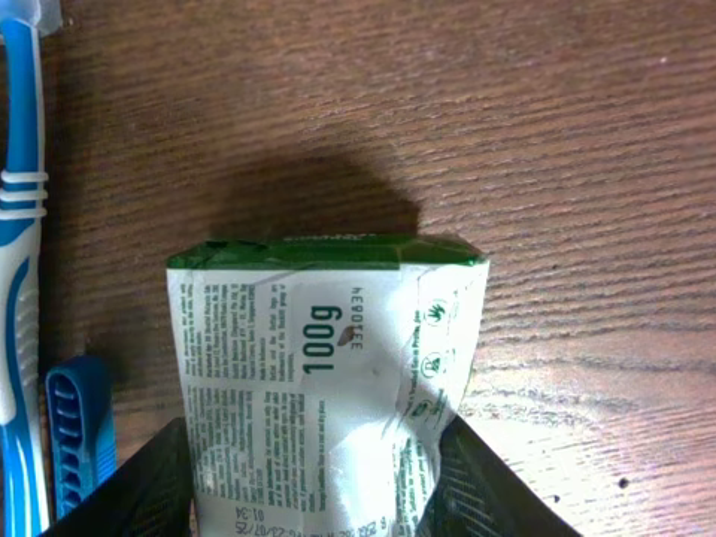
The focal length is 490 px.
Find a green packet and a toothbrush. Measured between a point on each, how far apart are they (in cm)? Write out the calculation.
Green packet: at (313, 390), depth ~ 7.6 cm
Toothbrush: at (11, 269), depth ~ 9.3 cm
Offset across the image ~ 6.1 cm
Depth offset = 9.3 - 7.6 = 1.7 cm
Total distance = sqrt(offset across the image**2 + depth offset**2) = sqrt(6.1**2 + 1.7**2) = 6.3 cm
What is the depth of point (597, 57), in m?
0.105
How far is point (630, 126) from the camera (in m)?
0.108
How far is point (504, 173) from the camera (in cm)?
10.8
